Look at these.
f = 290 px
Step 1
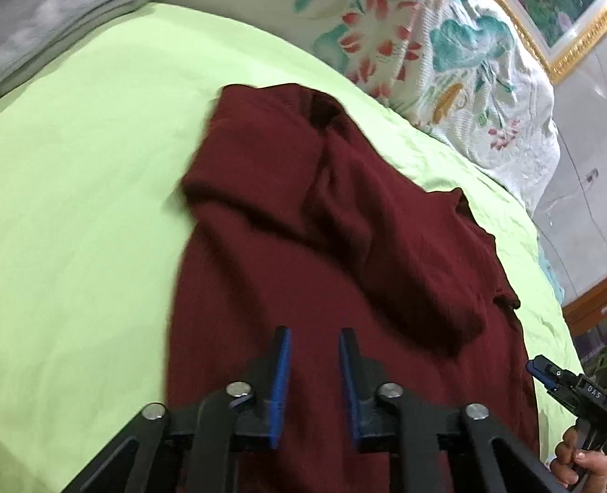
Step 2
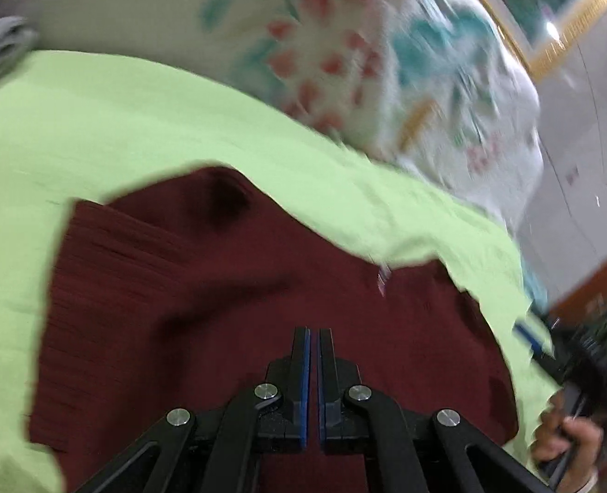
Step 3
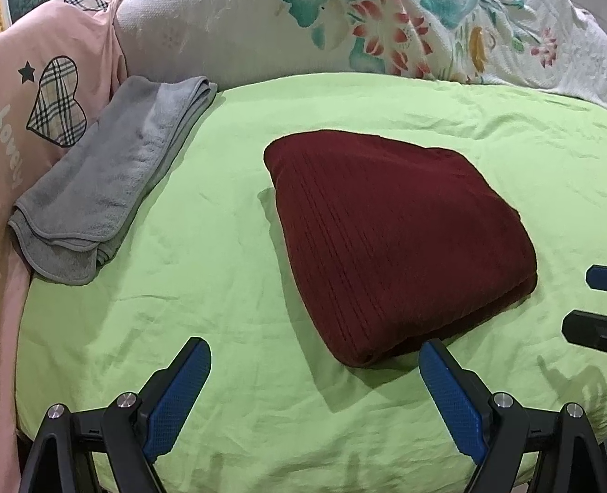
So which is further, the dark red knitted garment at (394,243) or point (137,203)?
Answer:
Point (137,203)
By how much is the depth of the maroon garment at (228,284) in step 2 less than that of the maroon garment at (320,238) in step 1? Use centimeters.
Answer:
4.6 cm
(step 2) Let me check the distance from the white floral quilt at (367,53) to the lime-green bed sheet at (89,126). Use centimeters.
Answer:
35.3 cm
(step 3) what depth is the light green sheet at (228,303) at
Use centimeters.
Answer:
26.8 cm
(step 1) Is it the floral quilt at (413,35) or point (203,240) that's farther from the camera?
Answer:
The floral quilt at (413,35)
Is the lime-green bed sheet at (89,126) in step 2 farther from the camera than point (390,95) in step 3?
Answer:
No
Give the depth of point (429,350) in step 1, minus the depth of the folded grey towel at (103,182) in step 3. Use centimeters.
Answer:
-13.6 cm
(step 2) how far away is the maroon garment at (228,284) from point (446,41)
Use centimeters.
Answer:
51.4 cm
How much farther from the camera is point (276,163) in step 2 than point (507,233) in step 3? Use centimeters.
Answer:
10.1 cm
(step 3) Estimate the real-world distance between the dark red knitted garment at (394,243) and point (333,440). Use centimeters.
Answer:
15.8 cm
